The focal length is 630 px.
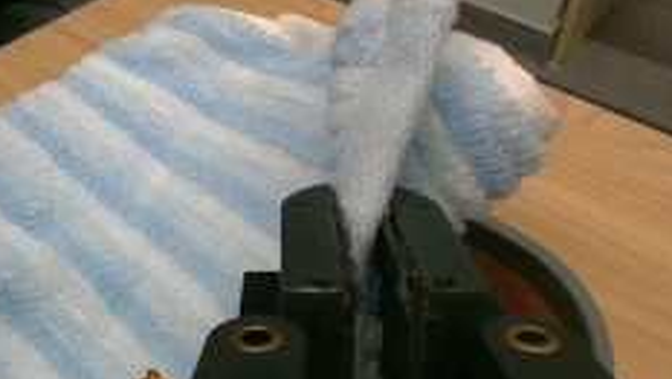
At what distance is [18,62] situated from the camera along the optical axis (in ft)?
1.22

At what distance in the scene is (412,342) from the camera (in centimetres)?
7.9

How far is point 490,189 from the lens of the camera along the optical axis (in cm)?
13.6

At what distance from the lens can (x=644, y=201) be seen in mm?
303

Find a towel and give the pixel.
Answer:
(383, 94)

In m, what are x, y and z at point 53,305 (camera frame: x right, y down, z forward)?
(-0.059, 0.024, 0.129)

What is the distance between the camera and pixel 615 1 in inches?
60.52

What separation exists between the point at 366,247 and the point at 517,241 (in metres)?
0.08

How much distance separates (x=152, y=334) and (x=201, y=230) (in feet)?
0.10

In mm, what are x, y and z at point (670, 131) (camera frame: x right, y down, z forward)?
(640, -110, 1243)

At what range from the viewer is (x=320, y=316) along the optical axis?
0.08 meters

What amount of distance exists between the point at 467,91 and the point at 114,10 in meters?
0.35

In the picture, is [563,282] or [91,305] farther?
[563,282]

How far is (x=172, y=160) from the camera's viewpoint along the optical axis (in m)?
0.17

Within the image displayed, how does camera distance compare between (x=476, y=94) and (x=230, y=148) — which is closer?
(x=476, y=94)

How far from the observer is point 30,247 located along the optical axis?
5.43 inches

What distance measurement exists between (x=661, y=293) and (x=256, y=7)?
0.29 m

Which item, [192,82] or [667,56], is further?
[667,56]
